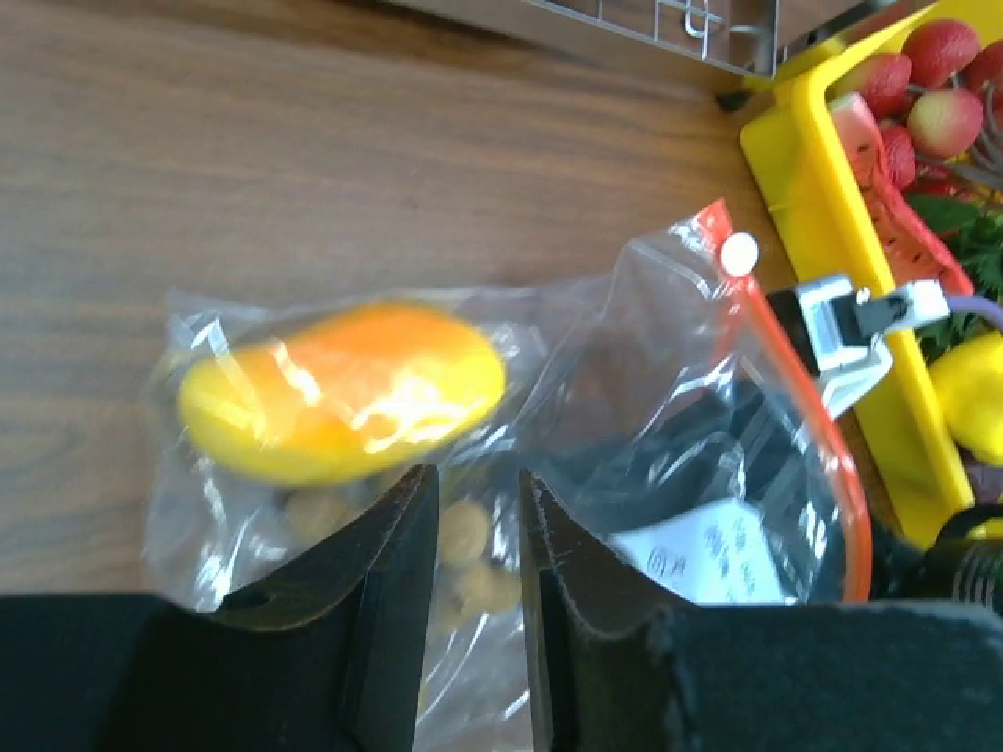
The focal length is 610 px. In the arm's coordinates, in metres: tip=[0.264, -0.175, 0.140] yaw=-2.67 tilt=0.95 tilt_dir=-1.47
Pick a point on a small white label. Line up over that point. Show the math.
Small white label: pixel (709, 555)
Spot straight below the gripper: (393, 455)
Gap right in the picture ≈ 0.115 m
Gap up in the picture ≈ -0.041 m
Picture right, in the arm's axes = (cos(yaw), sin(yaw)) = (cos(-2.67), sin(-2.67)) = (-0.891, -0.454)
Picture up, in the arm's axes = (-sin(yaw), cos(yaw)) = (0.454, -0.891)
Move = gap right × picture right + gap up × picture up = 0.115 × (-0.891, -0.454) + (-0.041) × (0.454, -0.891) = (-0.121, -0.016) m
New position = tip + move = (0.264, -0.175) + (-0.121, -0.016) = (0.143, -0.191) m
Distance to move = √((-0.121)² + (-0.016)²) = 0.122 m
Lined up to begin with (within 0.02 m)? 0.122 ≥ 0.02, so no
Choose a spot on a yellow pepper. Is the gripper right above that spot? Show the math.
Yellow pepper: pixel (350, 398)
Spot straight below the gripper: (393, 455)
Gap right in the picture ≈ -0.015 m
Gap up in the picture ≈ 0.019 m
Picture right, in the arm's axes = (cos(yaw), sin(yaw)) = (cos(-2.67), sin(-2.67)) = (-0.891, -0.454)
Picture up, in the arm's axes = (-sin(yaw), cos(yaw)) = (0.454, -0.891)
Move = gap right × picture right + gap up × picture up = -0.015 × (-0.891, -0.454) + 0.019 × (0.454, -0.891) = (0.022, -0.010) m
New position = tip + move = (0.264, -0.175) + (0.022, -0.010) = (0.286, -0.185) m
Distance to move = √(0.022² + (-0.010)²) = 0.024 m
Lined up (within 0.02 m)? 0.024 ≥ 0.02, so no
